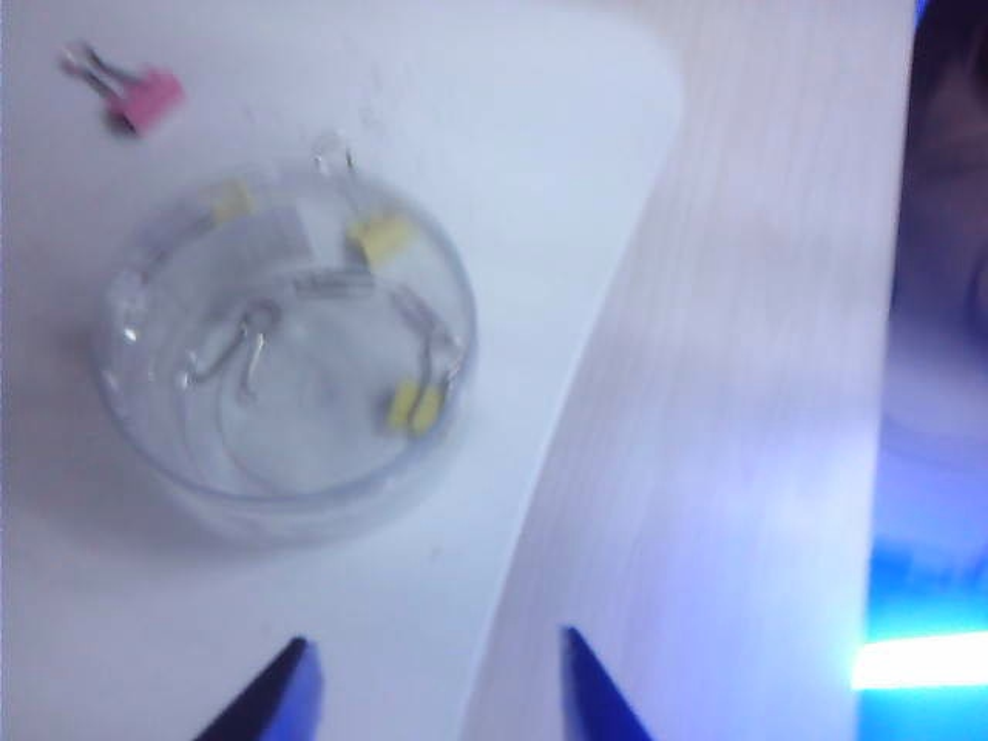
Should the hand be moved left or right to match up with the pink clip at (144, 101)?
Easy: left.
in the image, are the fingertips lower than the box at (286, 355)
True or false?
True.
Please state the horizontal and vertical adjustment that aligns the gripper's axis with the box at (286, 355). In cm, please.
It's 7.1 cm to the left and 3.6 cm down in the gripper's frame.
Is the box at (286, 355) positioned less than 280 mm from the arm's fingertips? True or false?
true
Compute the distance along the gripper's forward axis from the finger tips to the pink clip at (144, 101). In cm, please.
22.2 cm ahead.
